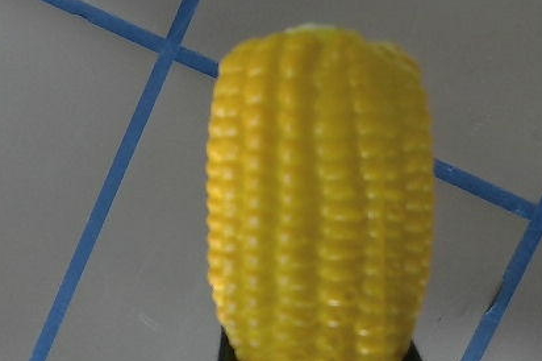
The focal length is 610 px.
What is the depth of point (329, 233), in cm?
12.9
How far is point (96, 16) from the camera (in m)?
0.371
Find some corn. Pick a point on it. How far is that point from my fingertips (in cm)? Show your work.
Where the fingertips would meet: pixel (311, 356), depth: about 16.0 cm
Corn: pixel (320, 152), depth: about 13.0 cm
Ahead = object depth - fingertip depth = 13.0 - 16.0 = -3.0 cm
Right of the fingertips: about 0.0 cm
Down from the fingertips: about -5.5 cm
Distance = sqrt(ahead^2 + right^2 + down^2) = sqrt((-3.0)^2 + 0.0^2 + (-5.5)^2) = 6.3 cm
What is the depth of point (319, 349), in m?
0.130
